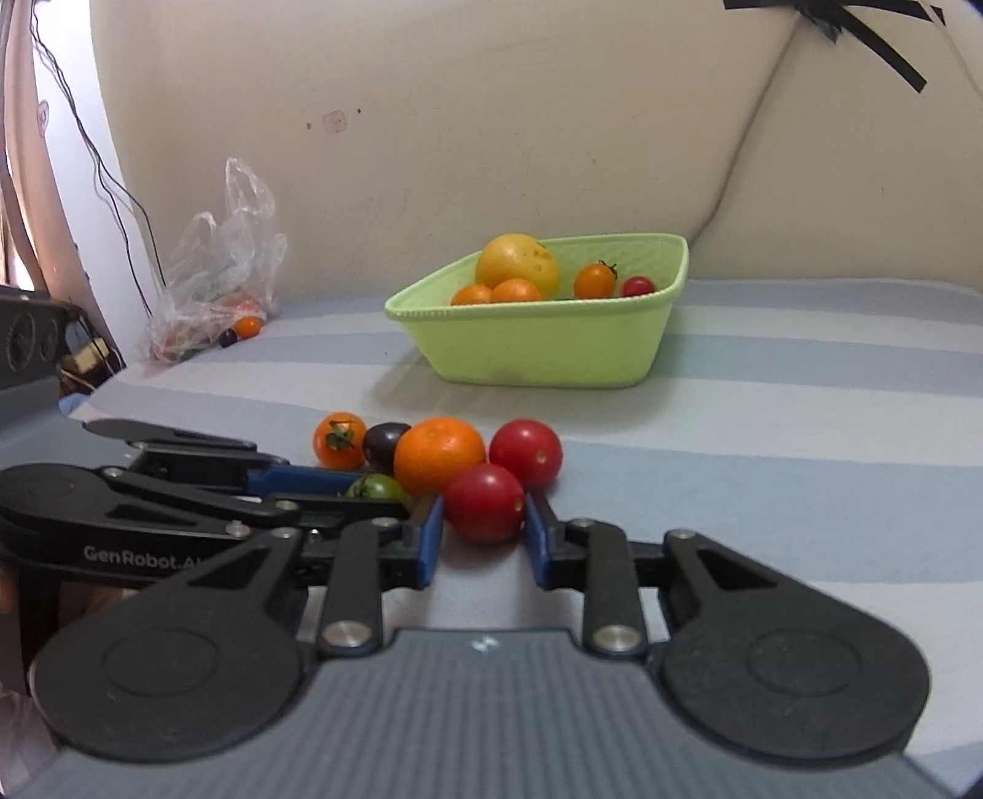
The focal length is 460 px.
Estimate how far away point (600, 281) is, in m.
0.325
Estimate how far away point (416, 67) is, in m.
0.365
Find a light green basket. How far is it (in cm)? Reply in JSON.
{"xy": [571, 342], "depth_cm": 22.0}
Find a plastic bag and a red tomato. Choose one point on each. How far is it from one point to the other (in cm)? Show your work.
Plastic bag: at (220, 273), depth ≈ 51.2 cm
Red tomato: at (527, 447), depth ≈ 17.3 cm
Offset in the image plane ≈ 40.2 cm
Depth offset = 51.2 - 17.3 = 33.9 cm
Straight-line distance = √(offset in the image plane² + depth offset²) = √(40.2² + 33.9²) = 52.6 cm
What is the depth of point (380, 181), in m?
0.458
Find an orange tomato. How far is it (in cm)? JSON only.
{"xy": [339, 434], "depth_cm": 20.9}
